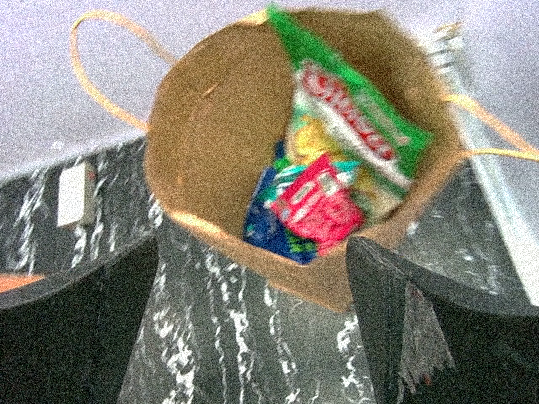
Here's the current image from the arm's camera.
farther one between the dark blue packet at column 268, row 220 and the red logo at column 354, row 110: dark blue packet
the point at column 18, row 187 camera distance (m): 0.739
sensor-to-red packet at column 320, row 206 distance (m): 0.348
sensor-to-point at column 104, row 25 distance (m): 0.484
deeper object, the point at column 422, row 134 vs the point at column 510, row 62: point at column 510, row 62
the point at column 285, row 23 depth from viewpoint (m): 0.282
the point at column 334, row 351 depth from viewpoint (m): 0.461
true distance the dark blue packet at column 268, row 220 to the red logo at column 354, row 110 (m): 0.136
